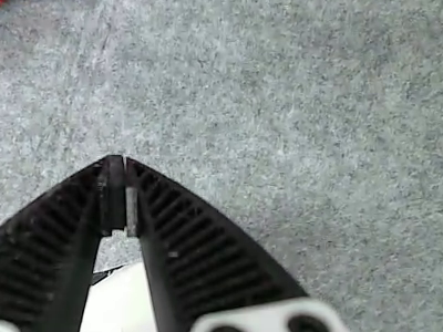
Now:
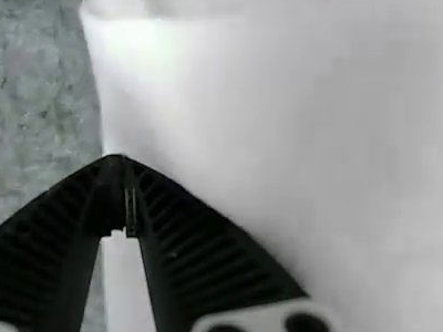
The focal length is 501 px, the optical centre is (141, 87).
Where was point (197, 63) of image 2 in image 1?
out of view
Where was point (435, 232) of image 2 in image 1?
out of view
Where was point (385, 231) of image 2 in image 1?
out of view
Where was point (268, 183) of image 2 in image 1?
out of view
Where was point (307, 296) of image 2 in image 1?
on the gripper
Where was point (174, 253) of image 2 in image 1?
on the gripper
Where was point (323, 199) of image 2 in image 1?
out of view
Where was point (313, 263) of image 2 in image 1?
out of view
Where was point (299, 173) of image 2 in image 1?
out of view
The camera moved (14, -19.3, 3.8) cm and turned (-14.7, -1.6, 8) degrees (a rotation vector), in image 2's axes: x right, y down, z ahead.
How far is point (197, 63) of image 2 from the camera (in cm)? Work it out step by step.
In image 1: out of view, so can't triangulate
Depth ≈ 11.4 cm
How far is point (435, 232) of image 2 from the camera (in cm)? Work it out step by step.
In image 1: out of view, so can't triangulate
Depth ≈ 12.5 cm
